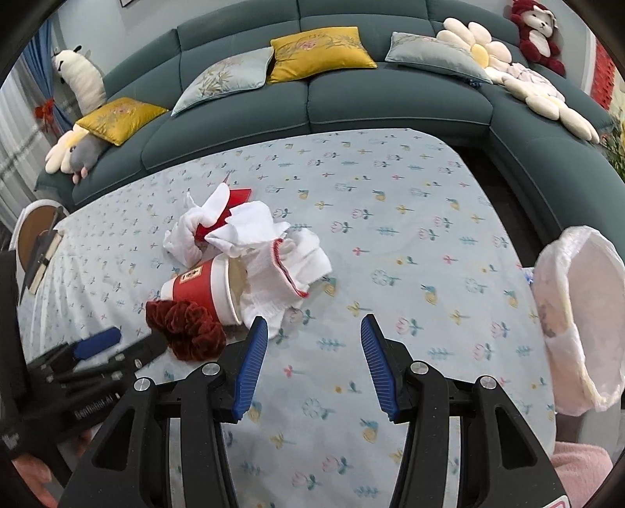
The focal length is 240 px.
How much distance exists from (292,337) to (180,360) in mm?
121

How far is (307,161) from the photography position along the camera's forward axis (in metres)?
0.35

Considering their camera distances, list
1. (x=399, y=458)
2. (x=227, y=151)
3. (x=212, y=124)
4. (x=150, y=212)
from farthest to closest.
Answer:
(x=212, y=124), (x=227, y=151), (x=150, y=212), (x=399, y=458)

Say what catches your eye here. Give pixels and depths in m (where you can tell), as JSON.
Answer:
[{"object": "white bag", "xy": [578, 313]}, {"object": "teal corner sofa", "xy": [391, 102], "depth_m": 0.631}, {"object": "cup", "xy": [203, 285], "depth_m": 0.206}, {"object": "pale blue flowered cloth", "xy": [410, 219], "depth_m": 0.259}]

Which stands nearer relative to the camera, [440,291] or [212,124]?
[440,291]

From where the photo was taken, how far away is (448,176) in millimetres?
290

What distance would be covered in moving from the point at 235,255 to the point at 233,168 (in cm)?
23.4

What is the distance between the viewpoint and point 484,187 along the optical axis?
84.4cm

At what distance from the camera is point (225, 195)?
275 millimetres

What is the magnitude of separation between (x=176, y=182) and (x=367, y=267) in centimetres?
38.2

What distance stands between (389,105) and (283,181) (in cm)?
57.5

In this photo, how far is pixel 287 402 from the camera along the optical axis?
0.18m

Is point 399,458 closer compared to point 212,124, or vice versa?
point 399,458

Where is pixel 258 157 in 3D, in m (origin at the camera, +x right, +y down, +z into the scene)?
(-0.094, -0.179, 0.377)

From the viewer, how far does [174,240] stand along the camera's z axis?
0.874ft

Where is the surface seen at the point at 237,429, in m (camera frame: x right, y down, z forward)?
(-0.066, 0.144, 0.166)

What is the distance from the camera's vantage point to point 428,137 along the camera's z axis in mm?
352

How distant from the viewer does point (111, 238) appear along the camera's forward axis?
13.39 inches
